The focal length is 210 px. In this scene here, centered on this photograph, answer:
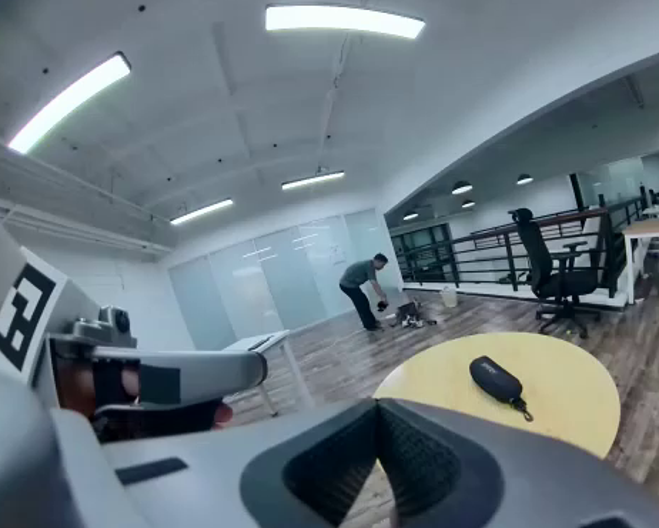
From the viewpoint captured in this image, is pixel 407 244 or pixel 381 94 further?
pixel 407 244

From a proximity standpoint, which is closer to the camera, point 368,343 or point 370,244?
point 368,343

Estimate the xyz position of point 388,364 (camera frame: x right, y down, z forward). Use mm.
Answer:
(594, 1051, 2032)

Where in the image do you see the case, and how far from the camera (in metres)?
(495,380), 0.331 metres

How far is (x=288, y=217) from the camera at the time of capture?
5.138m

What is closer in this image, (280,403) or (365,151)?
(280,403)

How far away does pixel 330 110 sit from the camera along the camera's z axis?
129.10 inches

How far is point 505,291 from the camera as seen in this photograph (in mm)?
2446

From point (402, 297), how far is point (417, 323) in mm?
1815

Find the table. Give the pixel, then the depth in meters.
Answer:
(557,408), 0.213 meters

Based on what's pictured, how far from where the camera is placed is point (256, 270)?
16.260 feet

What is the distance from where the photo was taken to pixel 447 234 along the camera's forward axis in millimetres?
5196

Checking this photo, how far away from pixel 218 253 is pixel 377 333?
3.978 meters

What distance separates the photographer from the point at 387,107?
11.280 feet

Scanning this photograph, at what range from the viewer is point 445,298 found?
3.027 metres

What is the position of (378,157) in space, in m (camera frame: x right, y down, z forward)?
(1.128, -2.652, 5.034)

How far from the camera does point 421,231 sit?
5431mm

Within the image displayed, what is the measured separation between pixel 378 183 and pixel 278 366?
4.794 m

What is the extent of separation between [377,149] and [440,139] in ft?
6.495
